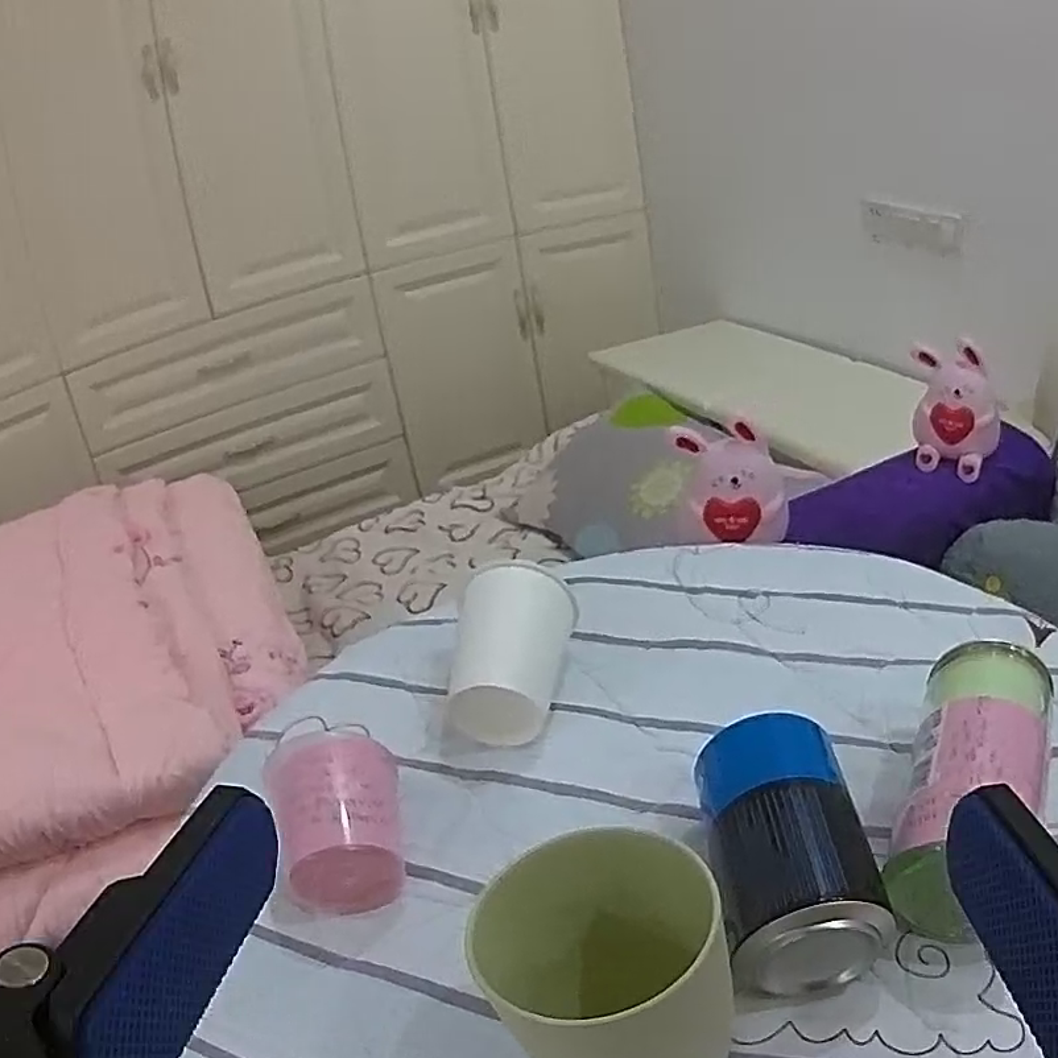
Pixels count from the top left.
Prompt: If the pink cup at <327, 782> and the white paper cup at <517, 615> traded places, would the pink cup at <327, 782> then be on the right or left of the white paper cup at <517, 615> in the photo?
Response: Right

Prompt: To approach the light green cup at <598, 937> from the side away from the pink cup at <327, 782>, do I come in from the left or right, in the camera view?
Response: Right

